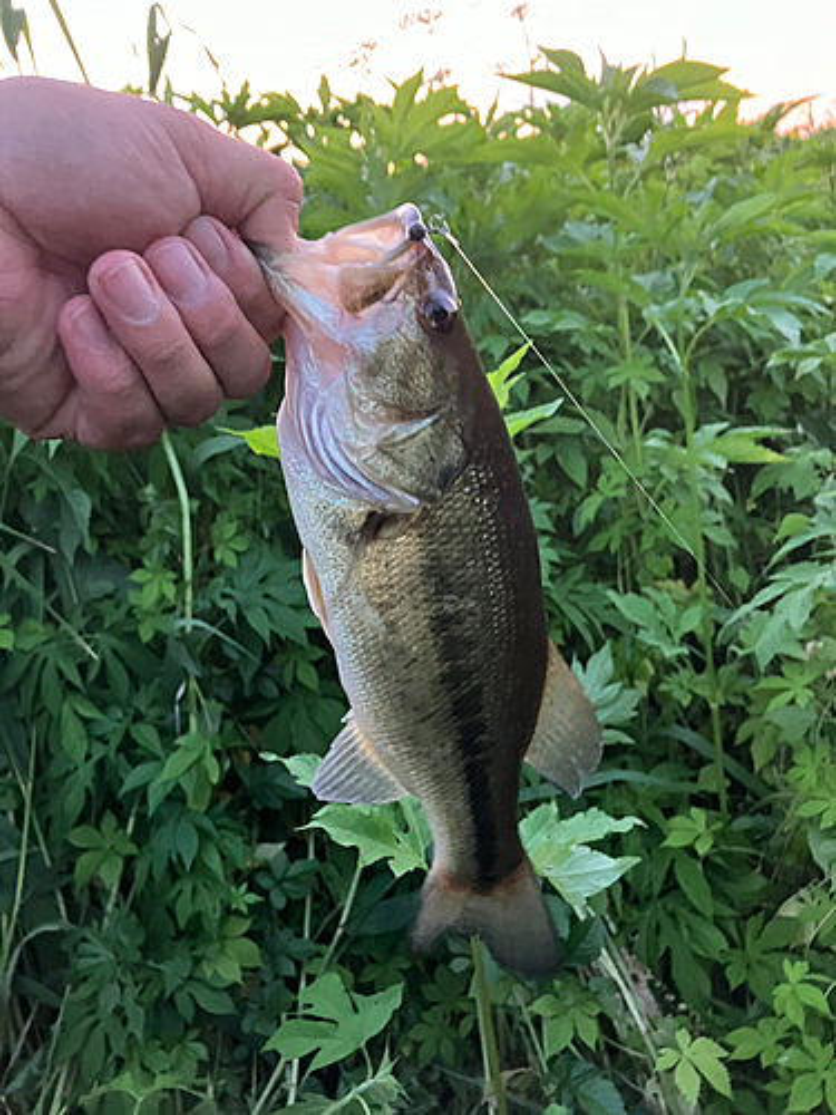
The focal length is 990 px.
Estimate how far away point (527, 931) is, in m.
0.406
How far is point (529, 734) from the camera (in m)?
0.390
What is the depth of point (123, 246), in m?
0.353
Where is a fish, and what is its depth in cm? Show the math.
Location: (424, 578)
Edge pixels: (351, 230), (518, 973)
Apparent span = sqrt((518 - 351)^2 + (973 - 230)^2) = 762 px
True span ≈ 27.6 cm
Distance from the camera = focal length * true span / apparent span = 990 * 27.6 / 762 = 35.9 cm
